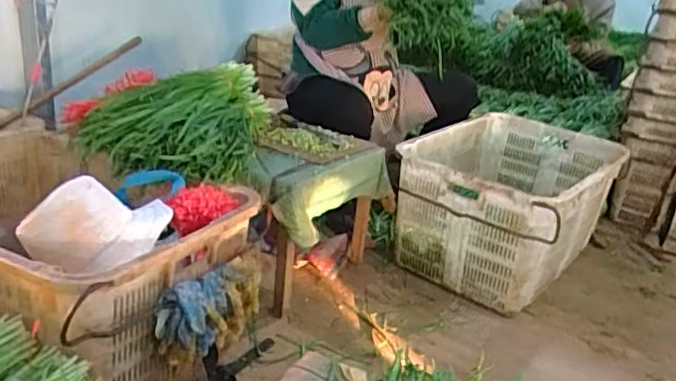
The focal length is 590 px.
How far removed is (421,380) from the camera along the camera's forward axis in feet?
2.381

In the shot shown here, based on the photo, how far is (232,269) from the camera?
42.44 inches

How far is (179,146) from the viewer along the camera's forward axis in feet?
3.892

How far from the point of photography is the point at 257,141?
1360mm

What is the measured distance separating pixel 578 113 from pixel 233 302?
164.7 centimetres

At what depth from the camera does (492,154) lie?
200.8cm

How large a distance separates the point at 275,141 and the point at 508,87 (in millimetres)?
1362

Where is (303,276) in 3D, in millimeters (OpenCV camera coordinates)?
(-93, 231, 1577)

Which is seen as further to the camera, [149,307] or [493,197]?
[493,197]

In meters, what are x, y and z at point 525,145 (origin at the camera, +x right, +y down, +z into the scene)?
(0.634, -0.152, 1.968)

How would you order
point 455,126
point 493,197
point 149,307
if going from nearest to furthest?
point 149,307 < point 493,197 < point 455,126

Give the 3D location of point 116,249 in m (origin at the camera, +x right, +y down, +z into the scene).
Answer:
(-0.347, 0.093, 0.924)

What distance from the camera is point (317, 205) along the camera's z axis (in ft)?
4.456

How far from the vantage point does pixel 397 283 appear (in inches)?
65.45

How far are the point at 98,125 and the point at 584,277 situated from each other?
144.3cm

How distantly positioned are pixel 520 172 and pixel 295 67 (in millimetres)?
830

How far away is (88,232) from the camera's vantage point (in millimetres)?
920

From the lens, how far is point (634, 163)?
200.5 cm

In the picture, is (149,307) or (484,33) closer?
(149,307)

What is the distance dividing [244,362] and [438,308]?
1.754 ft

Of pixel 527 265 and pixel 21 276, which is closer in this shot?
pixel 21 276

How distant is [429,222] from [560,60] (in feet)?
4.119

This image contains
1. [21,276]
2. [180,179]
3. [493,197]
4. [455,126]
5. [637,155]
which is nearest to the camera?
[21,276]
